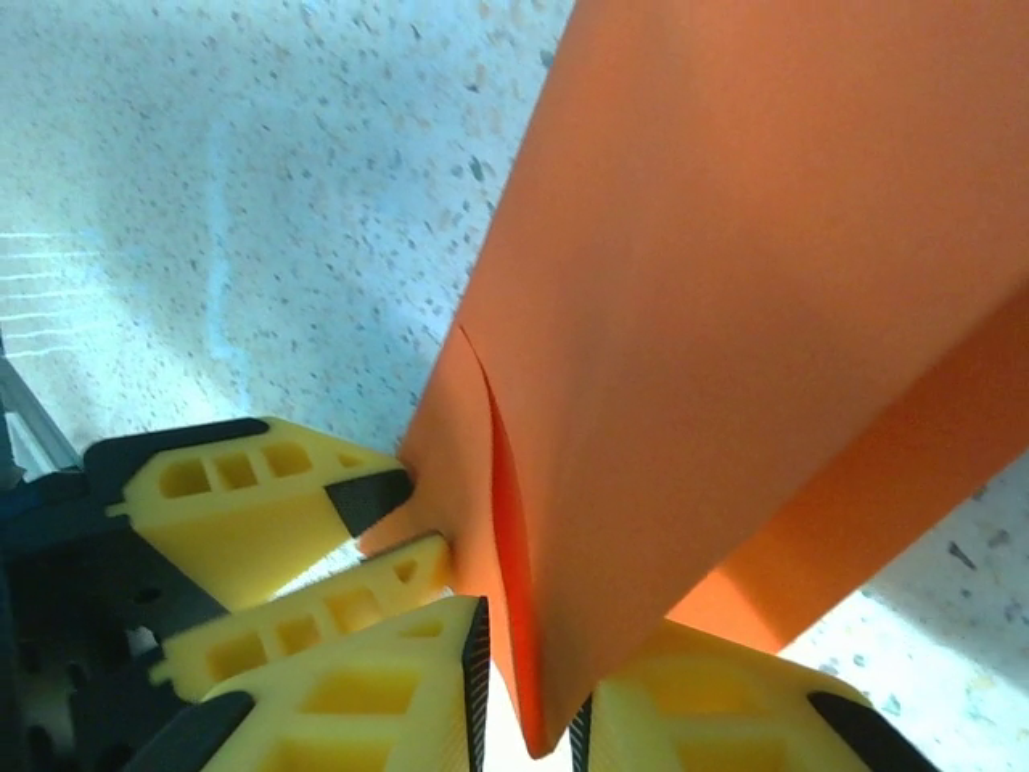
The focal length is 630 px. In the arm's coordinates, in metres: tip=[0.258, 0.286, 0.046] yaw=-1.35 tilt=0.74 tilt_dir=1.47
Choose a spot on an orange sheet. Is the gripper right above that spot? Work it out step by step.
Orange sheet: at (627, 459)
Spot straight below the gripper: (534, 620)
Gap right in the image ~ 0.013 m
Gap up in the image ~ 0.028 m
Image right, in the arm's axes = (cos(yaw), sin(yaw)) = (cos(-1.35), sin(-1.35)) = (0.219, -0.976)
Image up, in the arm's axes = (-sin(yaw), cos(yaw)) = (0.976, 0.219)
Move = gap right * image right + gap up * image up = 0.013 * (0.219, -0.976) + 0.028 * (0.976, 0.219) = (0.030, -0.007) m
New position = tip + move = (0.258, 0.286) + (0.030, -0.007) = (0.288, 0.279) m
Distance to move = sqrt(0.030**2 + (-0.007)**2) = 0.031 m
Lined up (within 0.02 m)? 0.031 >= 0.02, so no
